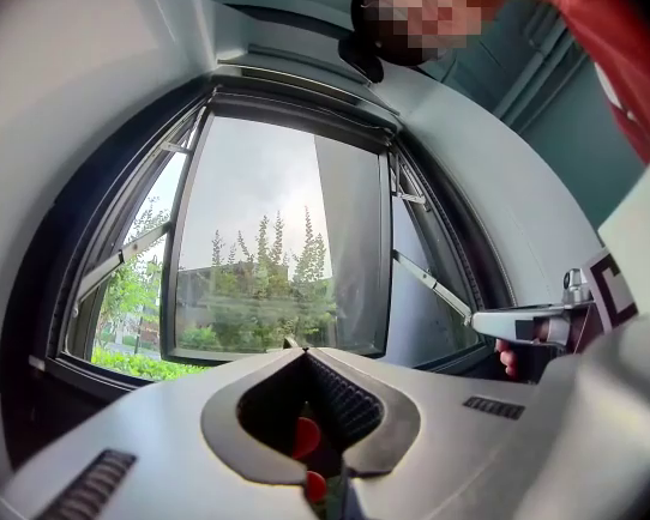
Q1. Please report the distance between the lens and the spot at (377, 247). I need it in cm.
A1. roughly 65.2 centimeters

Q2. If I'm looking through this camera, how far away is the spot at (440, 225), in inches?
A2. roughly 16.9 inches

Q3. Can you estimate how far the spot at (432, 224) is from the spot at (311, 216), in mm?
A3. roughly 360 millimeters

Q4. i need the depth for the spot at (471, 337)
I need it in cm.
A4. roughly 33.3 centimeters

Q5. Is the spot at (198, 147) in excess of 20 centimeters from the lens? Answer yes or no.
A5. yes

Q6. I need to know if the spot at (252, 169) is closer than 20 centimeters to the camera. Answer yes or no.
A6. no

